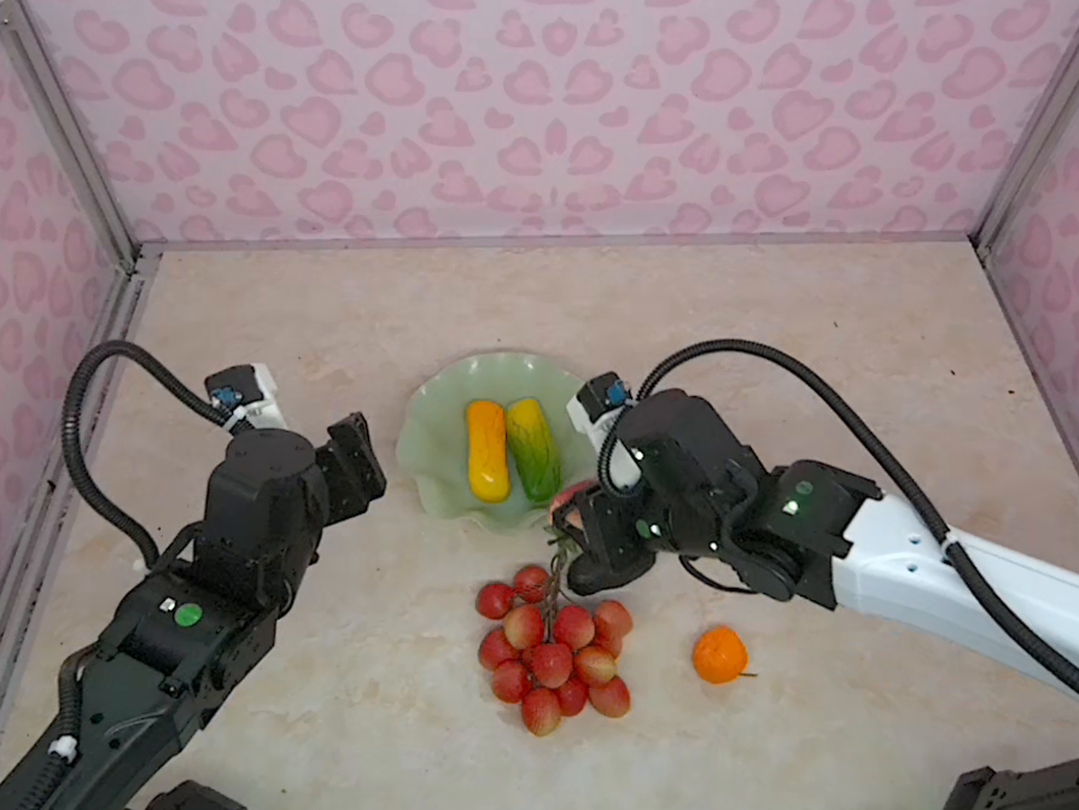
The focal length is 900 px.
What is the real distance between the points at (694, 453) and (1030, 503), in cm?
60.8
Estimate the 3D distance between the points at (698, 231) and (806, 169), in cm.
16.5
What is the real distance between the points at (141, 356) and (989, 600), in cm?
52.3
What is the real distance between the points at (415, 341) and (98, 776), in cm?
70.0
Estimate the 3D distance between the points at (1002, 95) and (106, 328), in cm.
117.3
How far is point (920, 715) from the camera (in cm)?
84.8
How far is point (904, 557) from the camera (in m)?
0.522
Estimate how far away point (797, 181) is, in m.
1.202
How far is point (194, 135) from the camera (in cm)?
113.3
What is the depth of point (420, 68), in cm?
107.1
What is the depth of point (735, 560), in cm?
57.9
